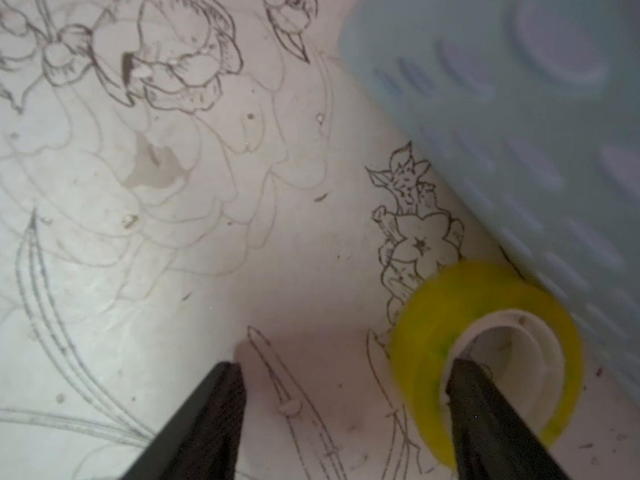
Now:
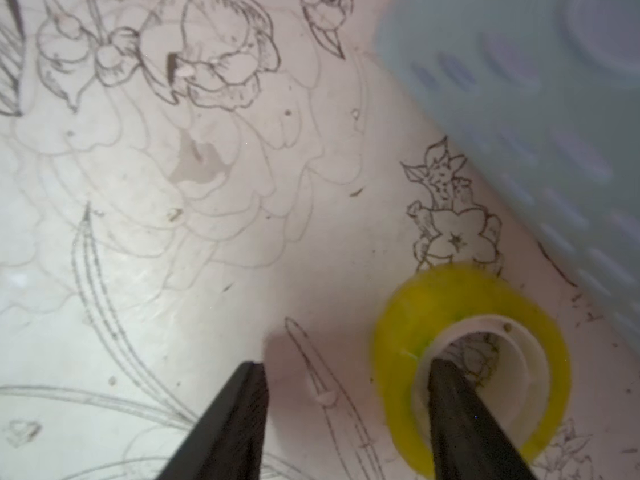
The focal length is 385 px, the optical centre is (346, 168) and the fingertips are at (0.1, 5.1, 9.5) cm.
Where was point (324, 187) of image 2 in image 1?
[288, 193]
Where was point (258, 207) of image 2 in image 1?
[219, 213]
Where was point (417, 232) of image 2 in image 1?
[382, 237]
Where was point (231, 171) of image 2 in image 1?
[191, 176]
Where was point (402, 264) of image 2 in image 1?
[367, 269]
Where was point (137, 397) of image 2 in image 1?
[88, 414]
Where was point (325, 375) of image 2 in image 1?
[289, 384]
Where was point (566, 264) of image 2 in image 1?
[526, 268]
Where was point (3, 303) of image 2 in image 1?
out of view
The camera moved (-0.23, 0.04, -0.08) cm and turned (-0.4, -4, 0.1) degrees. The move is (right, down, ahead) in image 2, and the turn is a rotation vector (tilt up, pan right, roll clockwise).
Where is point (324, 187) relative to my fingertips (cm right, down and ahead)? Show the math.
Same point in image 1: (288, 193)
Lens distortion: small
Without the rotation = (288, 193) rotated by (0.4, 4, -0.1) degrees = (315, 190)
Disparity in x = 315 - 324 = -9 px, too small to triangulate
Estimated depth ≈ 10.1 cm
Right of the camera = (x - centre x) × depth / focal length = (324 - 346) × 10.1 / 385 = -0.6 cm
Down from the camera = (y - centre y) × depth / focal length = (187 - 168) × 10.1 / 385 = 0.5 cm
Offset = (right, down, depth) - fingertips = (-0.6, 0.5, 10.1) - (0.1, 5.1, 9.5) = (-0.7, -4.6, 0.6) cm
Between the fingers? no
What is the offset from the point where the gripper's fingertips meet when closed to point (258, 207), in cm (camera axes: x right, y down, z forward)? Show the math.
Same point in image 1: (219, 213)
Lens distortion: small
Without the rotation = (219, 213) rotated by (0.4, 4, -0.1) degrees = (248, 210)
Disparity in x = 248 - 258 = -10 px
Pixels from centre = 248 - 346 = -98 px
Depth = (focal length × move right - pixels from centre × move ahead) / disparity = (385 × (-0.23) - (-98) × (-0.08)) / (-10) = (-88.55 - 7.84) / (-10) = -96.39 / (-10) = 9.6 cm
Right of the camera = (x - centre x) × depth / focal length = (258 - 346) × 9.6 / 385 = -2.2 cm
Down from the camera = (y - centre y) × depth / focal length = (207 - 168) × 9.6 / 385 = 1.0 cm
Offset = (right, down, depth) - fingertips = (-2.2, 1.0, 9.6) - (0.1, 5.1, 9.5) = (-2.3, -4.1, 0.1) cm
Between the fingers? no
